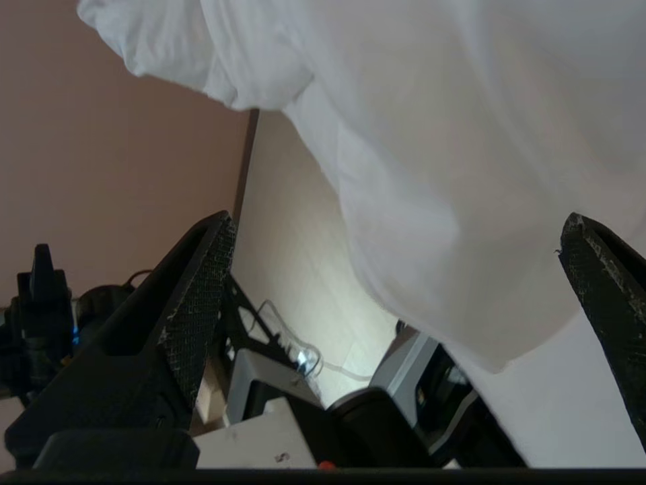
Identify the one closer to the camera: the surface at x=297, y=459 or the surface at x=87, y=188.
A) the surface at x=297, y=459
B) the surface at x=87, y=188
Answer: A)
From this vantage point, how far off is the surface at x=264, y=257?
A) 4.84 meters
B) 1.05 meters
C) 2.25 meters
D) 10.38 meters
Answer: C)
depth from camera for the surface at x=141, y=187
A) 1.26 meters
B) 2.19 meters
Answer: B)
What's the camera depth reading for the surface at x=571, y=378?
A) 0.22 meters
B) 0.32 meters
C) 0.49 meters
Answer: A)
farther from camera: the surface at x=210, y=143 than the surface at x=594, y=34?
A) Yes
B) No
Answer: A)
